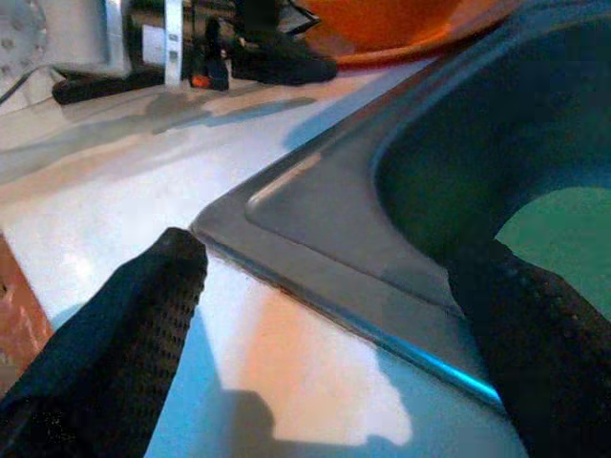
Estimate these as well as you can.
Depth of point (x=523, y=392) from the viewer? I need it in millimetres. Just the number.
74
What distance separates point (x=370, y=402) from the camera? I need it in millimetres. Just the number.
98
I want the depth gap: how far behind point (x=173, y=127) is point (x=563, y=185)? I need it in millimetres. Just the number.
57
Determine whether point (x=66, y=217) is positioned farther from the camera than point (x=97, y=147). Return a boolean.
False
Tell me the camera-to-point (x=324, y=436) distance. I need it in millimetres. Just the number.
95
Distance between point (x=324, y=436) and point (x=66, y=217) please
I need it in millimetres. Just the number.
215
